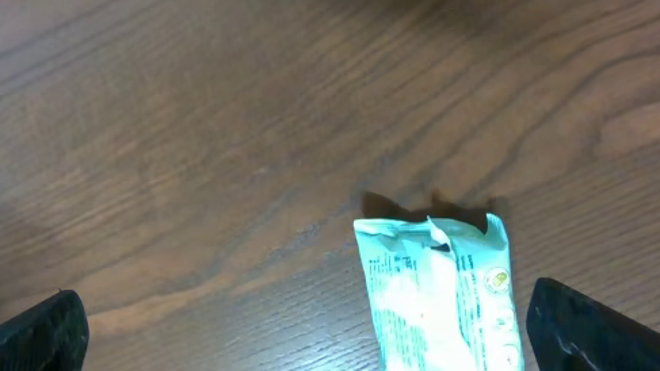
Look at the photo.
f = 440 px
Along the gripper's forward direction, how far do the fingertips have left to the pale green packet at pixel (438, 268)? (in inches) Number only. 4.2
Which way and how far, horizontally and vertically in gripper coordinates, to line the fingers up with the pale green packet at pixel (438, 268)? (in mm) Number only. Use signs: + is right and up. +70, -68
